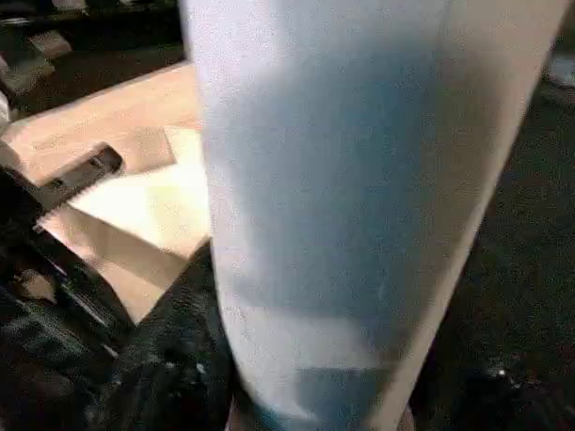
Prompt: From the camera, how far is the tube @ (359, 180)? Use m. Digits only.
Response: 0.044

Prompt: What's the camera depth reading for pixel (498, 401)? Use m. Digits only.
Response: 0.060

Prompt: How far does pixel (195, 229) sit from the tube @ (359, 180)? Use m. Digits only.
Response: 0.156

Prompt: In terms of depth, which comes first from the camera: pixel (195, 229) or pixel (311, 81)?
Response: pixel (311, 81)

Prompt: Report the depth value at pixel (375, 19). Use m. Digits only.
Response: 0.036

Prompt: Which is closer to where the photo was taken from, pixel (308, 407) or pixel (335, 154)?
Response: pixel (335, 154)

